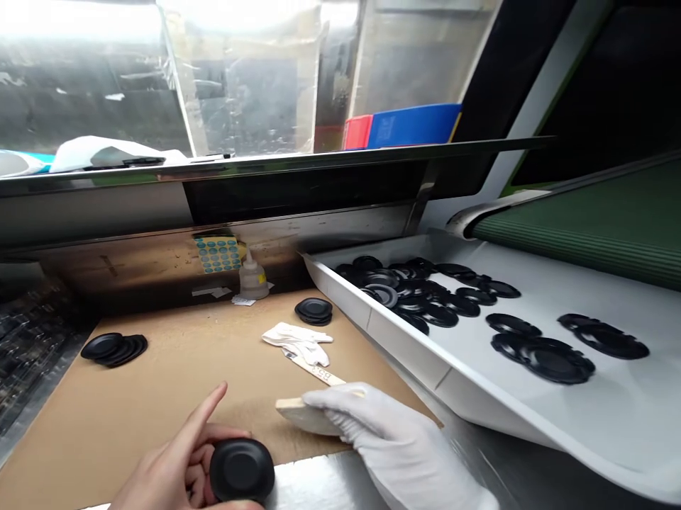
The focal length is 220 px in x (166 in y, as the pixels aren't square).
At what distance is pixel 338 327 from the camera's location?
444 millimetres

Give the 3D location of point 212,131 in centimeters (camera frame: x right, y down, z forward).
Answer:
(-19.4, -26.6, 31.0)

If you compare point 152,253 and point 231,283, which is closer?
point 152,253

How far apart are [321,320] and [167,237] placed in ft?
1.226

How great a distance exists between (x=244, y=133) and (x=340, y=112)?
0.582 ft

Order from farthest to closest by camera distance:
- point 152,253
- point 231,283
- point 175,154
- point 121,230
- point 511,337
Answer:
1. point 231,283
2. point 511,337
3. point 152,253
4. point 121,230
5. point 175,154

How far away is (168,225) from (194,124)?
9.52 inches

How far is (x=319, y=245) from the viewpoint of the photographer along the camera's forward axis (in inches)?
23.69

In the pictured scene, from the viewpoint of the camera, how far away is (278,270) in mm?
559

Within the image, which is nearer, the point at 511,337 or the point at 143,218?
the point at 143,218

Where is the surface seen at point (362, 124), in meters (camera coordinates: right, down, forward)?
(0.029, -0.263, 0.375)

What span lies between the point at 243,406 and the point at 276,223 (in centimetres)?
41.3

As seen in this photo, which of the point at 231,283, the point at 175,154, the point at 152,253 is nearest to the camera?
the point at 175,154

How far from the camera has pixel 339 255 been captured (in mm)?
629

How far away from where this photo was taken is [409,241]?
727 mm

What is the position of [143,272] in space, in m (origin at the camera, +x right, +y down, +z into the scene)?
(-0.412, 0.055, 0.375)

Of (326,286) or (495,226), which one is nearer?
(326,286)

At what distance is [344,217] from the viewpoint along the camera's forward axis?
567 mm

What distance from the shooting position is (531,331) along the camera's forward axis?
0.509 m

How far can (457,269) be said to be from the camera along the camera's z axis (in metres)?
0.703

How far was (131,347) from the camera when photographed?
0.935ft

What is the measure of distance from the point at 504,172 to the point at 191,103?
2.709ft

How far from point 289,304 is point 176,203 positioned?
1.223 feet
